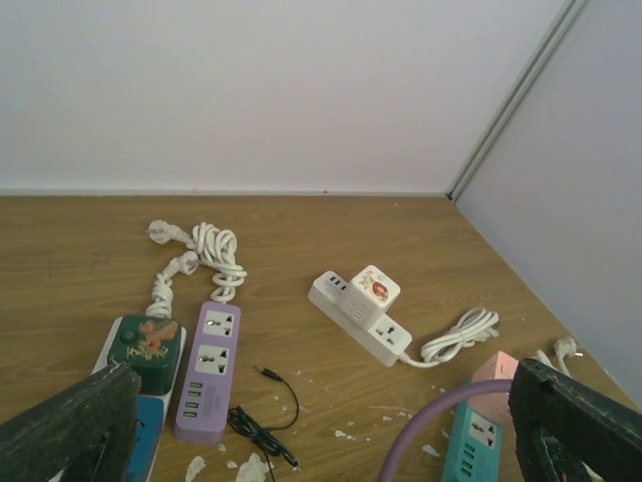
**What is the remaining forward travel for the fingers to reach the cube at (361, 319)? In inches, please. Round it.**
The remaining forward travel before the fingers are even with the cube at (361, 319) is 14 in.

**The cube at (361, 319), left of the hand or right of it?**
Relative to the gripper, the cube at (361, 319) is on the right.

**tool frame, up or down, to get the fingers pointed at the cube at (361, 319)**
In the gripper frame, the vertical direction toward the cube at (361, 319) is down.

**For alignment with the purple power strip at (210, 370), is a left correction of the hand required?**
yes

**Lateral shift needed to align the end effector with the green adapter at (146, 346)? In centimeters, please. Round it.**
The left-right offset of the green adapter at (146, 346) with respect to the end effector is 16 cm to the left.

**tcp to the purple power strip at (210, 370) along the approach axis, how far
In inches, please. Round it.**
In the pointing direction, the distance still to close between the jaws and the purple power strip at (210, 370) is 10 in.

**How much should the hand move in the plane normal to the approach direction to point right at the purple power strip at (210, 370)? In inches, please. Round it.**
The sideways and vertical offset from the gripper's axis to the purple power strip at (210, 370) is 5 in to the left and 9 in down.

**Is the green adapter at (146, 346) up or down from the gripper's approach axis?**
To aim directly at the green adapter at (146, 346), the end effector must shift, in its own frame, down.

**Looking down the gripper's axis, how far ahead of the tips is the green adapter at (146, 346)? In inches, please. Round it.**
Depth-wise, along the approach, the green adapter at (146, 346) lies in front of the fingers by 8 in.

